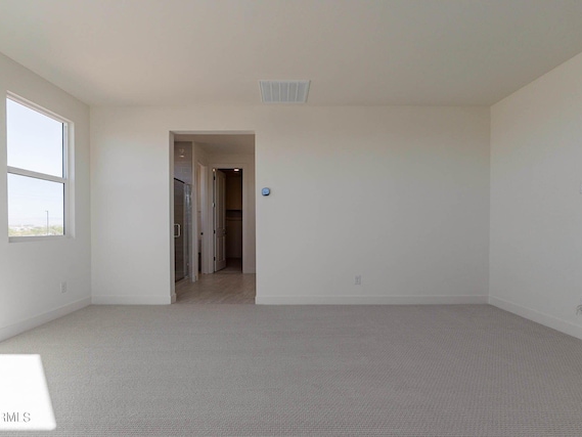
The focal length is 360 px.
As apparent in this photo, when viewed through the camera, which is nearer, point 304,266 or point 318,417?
point 318,417

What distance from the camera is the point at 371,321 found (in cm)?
397

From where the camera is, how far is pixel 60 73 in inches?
145

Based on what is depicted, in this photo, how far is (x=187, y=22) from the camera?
109 inches

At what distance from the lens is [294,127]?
15.9 feet

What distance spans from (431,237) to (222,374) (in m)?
3.38

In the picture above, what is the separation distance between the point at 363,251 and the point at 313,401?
9.41 feet

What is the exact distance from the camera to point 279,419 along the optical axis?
200cm

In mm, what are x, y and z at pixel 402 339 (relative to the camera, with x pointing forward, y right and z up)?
(3366, 1024, -1109)

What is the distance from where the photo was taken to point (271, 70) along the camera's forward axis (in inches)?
144

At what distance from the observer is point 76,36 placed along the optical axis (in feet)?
9.71

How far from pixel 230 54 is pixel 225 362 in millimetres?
2652

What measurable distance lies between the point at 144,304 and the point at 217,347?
208cm

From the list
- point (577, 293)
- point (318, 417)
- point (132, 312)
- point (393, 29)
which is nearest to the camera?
point (318, 417)

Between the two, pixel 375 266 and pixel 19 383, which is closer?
pixel 19 383

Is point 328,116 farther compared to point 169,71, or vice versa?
point 328,116

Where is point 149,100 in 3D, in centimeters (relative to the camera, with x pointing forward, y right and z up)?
(456, -178, 148)

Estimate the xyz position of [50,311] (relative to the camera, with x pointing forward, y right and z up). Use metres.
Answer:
(3.98, -2.65, -1.03)

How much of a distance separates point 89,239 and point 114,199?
61 cm

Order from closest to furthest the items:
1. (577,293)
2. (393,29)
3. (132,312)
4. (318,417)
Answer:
(318,417) < (393,29) < (577,293) < (132,312)

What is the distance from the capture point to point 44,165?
13.0ft

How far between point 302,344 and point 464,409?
56.4 inches

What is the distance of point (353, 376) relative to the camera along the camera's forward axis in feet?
8.39
